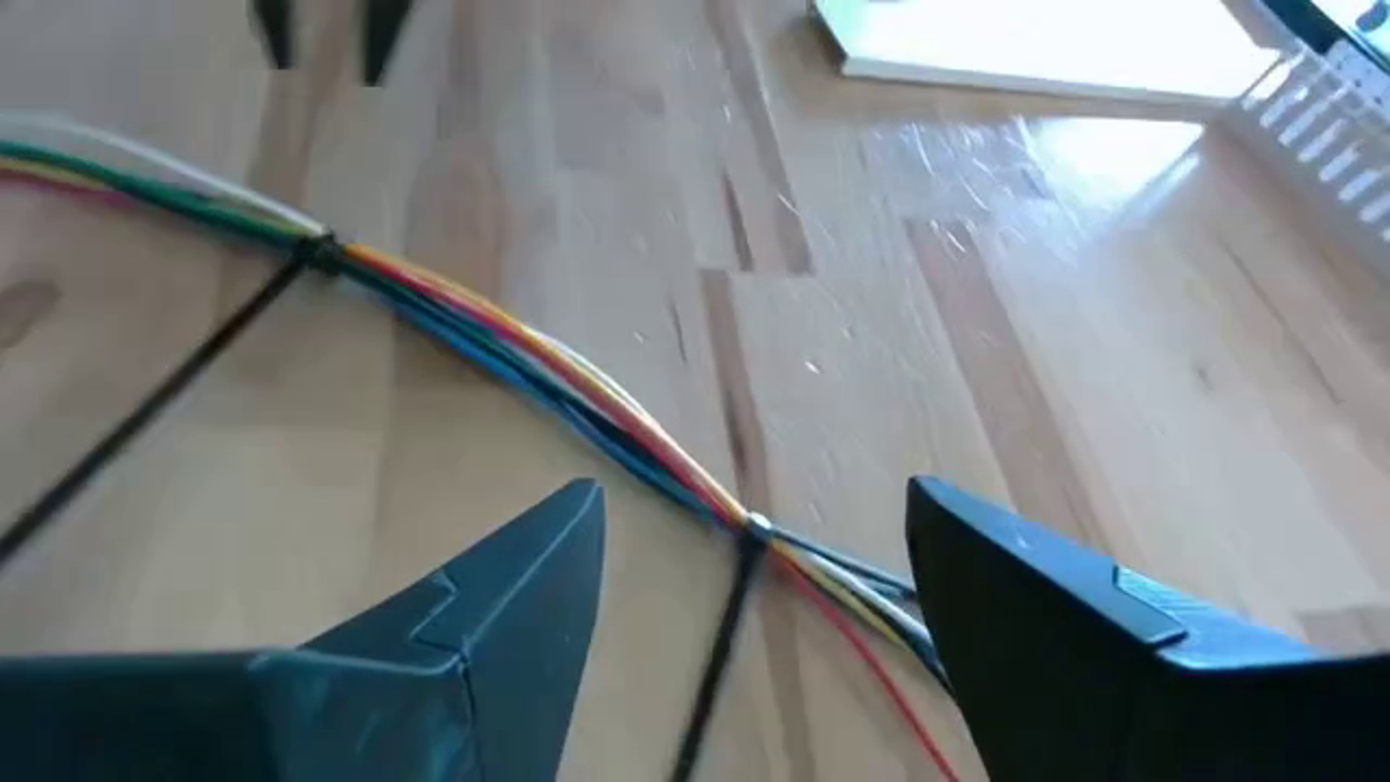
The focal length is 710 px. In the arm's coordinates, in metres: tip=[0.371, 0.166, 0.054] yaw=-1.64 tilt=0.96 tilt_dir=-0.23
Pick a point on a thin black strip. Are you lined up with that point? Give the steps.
Thin black strip: pixel (66, 489)
Where the gripper would land if it went straight down: (674, 630)
Gap right in the image ≈ -0.133 m
Gap up in the image ≈ 0.019 m
Image right, in the arm's axes = (cos(yaw), sin(yaw)) = (cos(-1.64), sin(-1.64)) = (-0.069, -0.998)
Image up, in the arm's axes = (-sin(yaw), cos(yaw)) = (0.998, -0.069)
Move = gap right × image right + gap up × image up = -0.133 × (-0.069, -0.998) + 0.019 × (0.998, -0.069) = (0.028, 0.131) m
Target = tip + move = (0.371, 0.166) + (0.028, 0.131) = (0.399, 0.297) m
Length of the move = √(0.028² + 0.131²) = 0.134 m
Lined up (within 0.02 m)? 0.134 ≥ 0.02, so no
